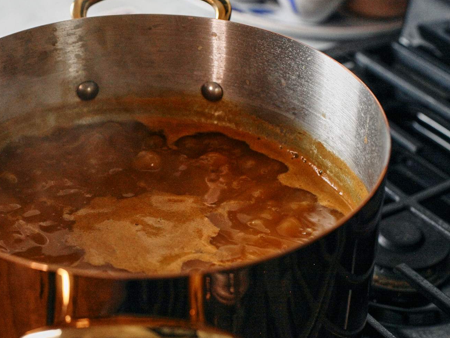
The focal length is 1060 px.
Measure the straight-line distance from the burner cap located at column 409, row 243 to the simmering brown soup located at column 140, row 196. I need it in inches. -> 6.5 inches.
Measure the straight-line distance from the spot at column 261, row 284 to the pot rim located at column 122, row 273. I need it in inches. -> 2.3 inches.
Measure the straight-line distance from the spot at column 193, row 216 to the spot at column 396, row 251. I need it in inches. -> 5.3 inches.
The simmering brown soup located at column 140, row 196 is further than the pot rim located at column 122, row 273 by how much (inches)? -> 6.8 inches.
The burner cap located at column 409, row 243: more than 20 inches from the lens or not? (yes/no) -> Yes.
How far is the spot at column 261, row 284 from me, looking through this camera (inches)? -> 17.9 inches.
